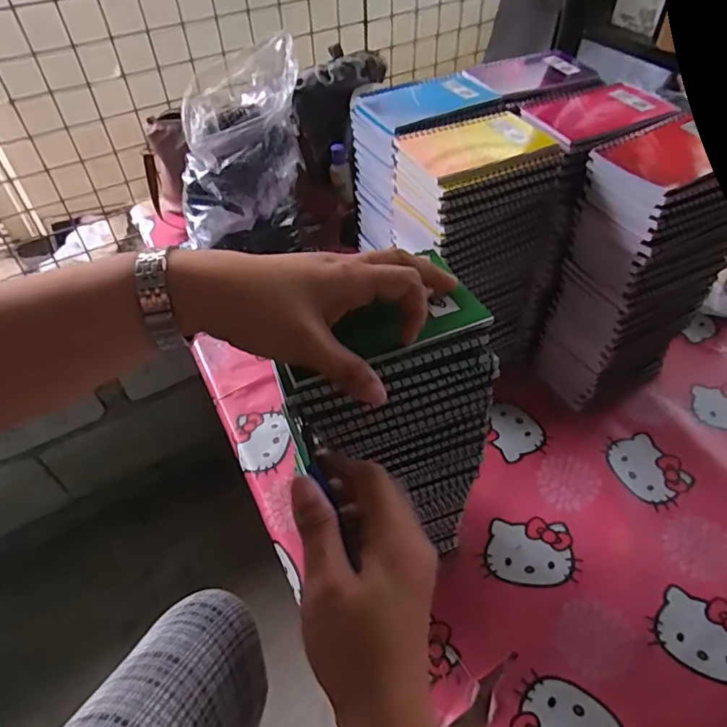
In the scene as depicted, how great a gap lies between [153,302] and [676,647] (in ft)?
1.654

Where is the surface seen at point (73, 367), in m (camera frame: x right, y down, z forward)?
(-0.155, 0.002, 0.286)

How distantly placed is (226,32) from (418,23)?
390 millimetres

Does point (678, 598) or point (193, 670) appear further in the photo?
point (193, 670)

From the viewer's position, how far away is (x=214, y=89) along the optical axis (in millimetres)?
683

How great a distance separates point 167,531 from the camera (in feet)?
4.280

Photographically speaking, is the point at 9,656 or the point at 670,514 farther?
the point at 9,656

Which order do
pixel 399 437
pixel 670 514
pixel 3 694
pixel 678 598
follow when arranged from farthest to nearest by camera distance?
1. pixel 3 694
2. pixel 670 514
3. pixel 678 598
4. pixel 399 437

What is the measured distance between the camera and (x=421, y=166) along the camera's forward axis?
488 mm

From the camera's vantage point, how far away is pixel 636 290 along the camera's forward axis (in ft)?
1.640

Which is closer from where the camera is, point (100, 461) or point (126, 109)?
point (126, 109)

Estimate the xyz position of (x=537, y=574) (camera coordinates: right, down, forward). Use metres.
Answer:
(0.165, 0.201, 0.507)

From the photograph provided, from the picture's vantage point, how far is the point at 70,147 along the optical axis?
87.2 centimetres

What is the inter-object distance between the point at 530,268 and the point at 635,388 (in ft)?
0.684

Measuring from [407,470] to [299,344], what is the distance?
153 millimetres

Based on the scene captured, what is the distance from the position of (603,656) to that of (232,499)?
1.027m

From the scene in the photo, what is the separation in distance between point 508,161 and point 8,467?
1133mm

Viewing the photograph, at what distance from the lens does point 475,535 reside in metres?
0.536

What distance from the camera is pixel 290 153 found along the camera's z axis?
0.745 meters

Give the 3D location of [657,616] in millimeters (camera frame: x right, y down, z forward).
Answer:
(263, 227, 478)

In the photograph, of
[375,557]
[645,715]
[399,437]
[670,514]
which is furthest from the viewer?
[670,514]

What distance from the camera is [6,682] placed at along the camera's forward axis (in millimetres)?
1131

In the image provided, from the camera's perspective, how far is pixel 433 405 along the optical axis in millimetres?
358
